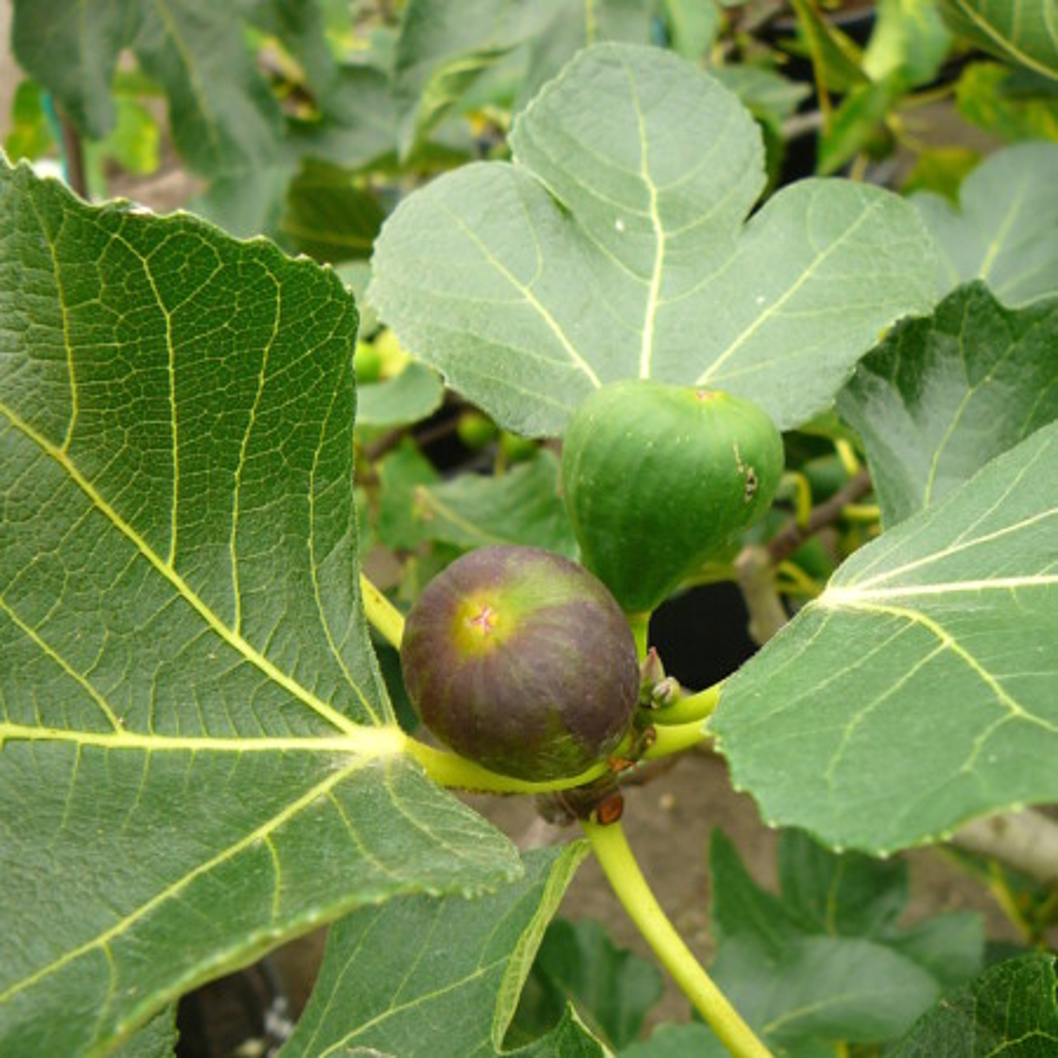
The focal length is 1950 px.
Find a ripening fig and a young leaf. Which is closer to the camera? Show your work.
Ripening fig: pixel (520, 664), depth ≈ 32.4 cm
Young leaf: pixel (643, 257), depth ≈ 43.3 cm
Comparison: 32.4 < 43.3
Closer to the camera: ripening fig
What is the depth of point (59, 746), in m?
0.324
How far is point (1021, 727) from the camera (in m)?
0.282
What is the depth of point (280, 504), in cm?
34.5
